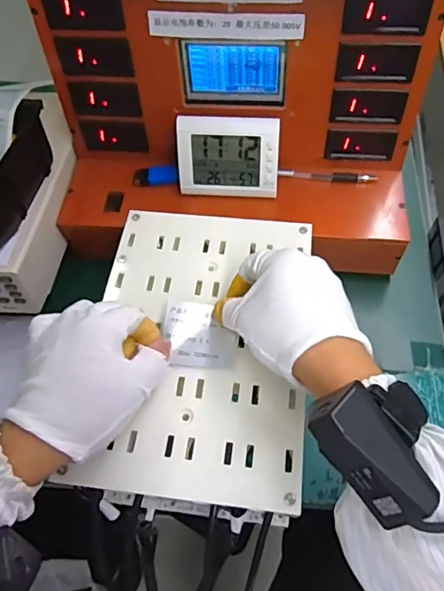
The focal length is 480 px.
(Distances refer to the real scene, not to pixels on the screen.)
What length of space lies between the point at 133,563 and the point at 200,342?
0.247 m

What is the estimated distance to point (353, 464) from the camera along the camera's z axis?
243 mm

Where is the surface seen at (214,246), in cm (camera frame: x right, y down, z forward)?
(-0.7, -4.5, 43.4)

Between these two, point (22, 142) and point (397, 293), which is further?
point (397, 293)

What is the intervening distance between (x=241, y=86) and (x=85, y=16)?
17.1 centimetres

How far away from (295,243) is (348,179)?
0.172 metres

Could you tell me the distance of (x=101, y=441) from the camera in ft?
1.048

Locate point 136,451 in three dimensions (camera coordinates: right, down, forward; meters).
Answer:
(-0.060, 0.109, 0.360)

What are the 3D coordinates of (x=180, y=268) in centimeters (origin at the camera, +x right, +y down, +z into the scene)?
(-3.7, -2.5, 42.8)

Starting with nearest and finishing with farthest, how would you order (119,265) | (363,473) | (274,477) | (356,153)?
(363,473) → (274,477) → (119,265) → (356,153)

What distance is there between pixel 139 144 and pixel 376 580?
48.5 cm

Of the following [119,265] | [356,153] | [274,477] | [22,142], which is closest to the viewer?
[274,477]

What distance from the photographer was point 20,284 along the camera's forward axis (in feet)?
1.628

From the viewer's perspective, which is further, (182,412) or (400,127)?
(400,127)

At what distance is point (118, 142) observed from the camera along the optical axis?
0.575 m

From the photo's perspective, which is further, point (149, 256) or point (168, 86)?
point (168, 86)

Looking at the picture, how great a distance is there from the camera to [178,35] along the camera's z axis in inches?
17.77

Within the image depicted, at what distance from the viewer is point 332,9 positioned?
41.4 centimetres

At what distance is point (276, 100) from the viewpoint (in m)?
0.500

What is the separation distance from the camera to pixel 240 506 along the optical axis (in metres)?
0.344

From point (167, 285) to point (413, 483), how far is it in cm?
24.5

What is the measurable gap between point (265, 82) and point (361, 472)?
39.8cm

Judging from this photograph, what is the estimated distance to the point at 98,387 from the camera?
32.2 centimetres
